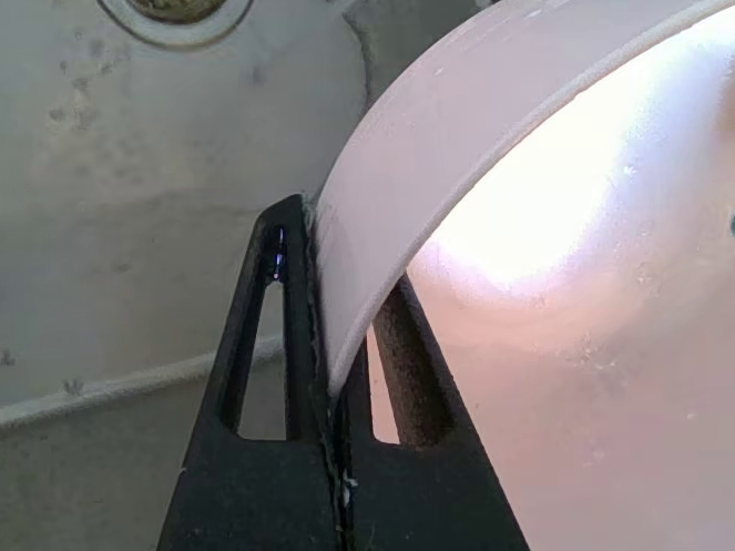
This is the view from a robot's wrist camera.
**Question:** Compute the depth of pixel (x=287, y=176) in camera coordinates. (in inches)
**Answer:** 20.0 inches.

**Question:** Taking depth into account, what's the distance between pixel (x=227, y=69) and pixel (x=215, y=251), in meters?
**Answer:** 0.125 meters.

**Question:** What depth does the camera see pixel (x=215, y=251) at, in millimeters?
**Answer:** 483 millimeters.

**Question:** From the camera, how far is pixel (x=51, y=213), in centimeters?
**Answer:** 42.6 centimeters.

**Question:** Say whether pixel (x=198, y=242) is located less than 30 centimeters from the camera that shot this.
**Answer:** No.

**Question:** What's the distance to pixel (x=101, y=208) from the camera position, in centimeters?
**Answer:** 44.2 centimeters.

